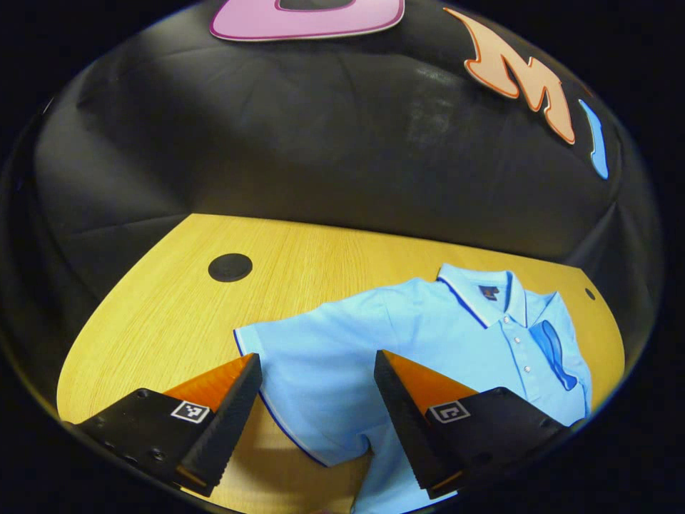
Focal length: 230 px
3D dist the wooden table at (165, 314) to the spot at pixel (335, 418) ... 170 millimetres
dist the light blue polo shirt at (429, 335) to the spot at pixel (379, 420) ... 99 millimetres
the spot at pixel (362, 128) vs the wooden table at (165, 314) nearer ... The wooden table at (165, 314)
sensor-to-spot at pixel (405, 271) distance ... 267 millimetres
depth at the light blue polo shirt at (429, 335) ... 189 millimetres
